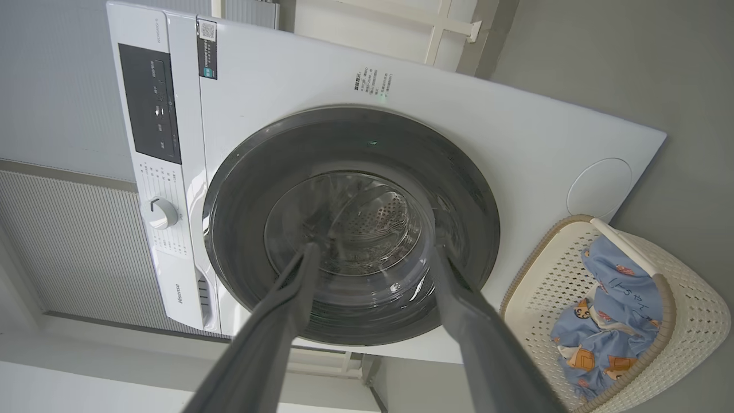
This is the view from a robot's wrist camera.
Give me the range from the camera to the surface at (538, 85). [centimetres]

74.9 centimetres

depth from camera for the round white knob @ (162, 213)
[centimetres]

42.7 centimetres

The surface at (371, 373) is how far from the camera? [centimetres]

167.3 centimetres

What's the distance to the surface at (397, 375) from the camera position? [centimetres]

138.6 centimetres

